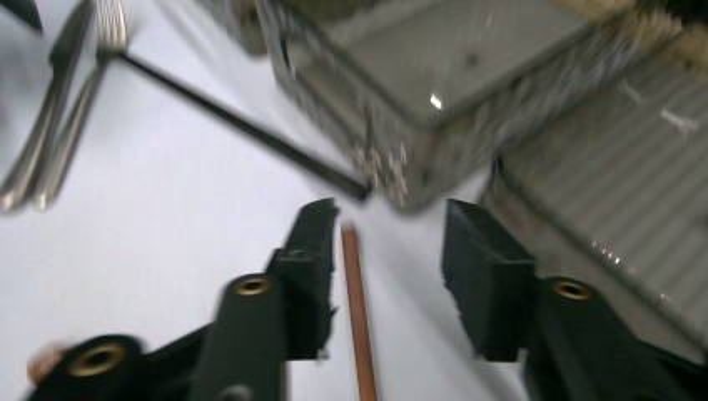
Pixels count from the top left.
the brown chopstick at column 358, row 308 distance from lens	17.7 cm
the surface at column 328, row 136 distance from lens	23.0 cm
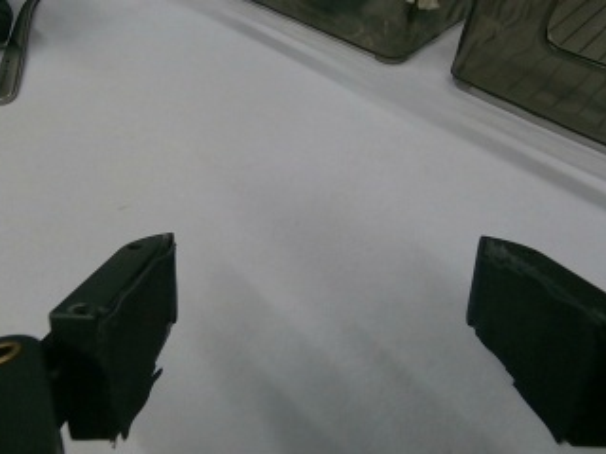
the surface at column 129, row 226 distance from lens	16.0 cm
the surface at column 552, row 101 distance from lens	18.0 cm
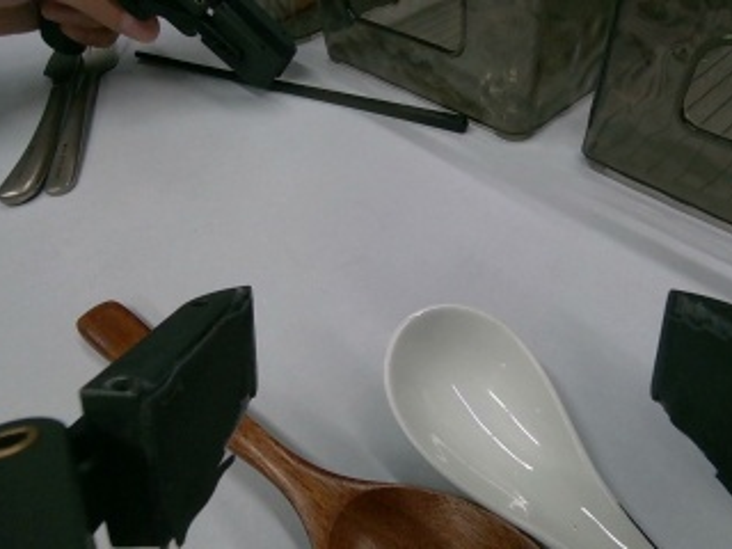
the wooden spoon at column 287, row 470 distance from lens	12.7 cm
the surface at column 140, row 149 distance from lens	26.4 cm
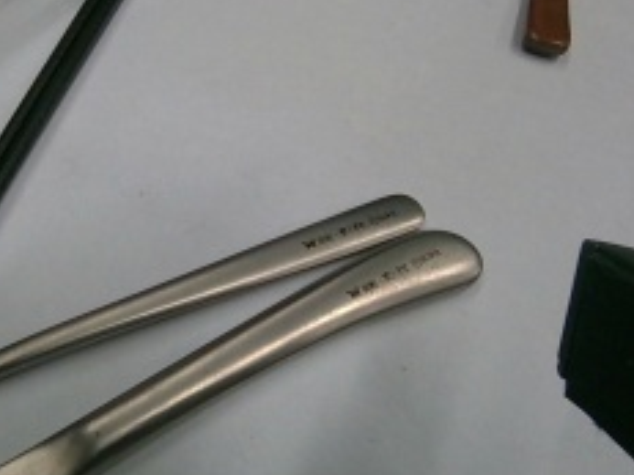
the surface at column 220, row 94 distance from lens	18.9 cm
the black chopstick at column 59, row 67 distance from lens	17.8 cm
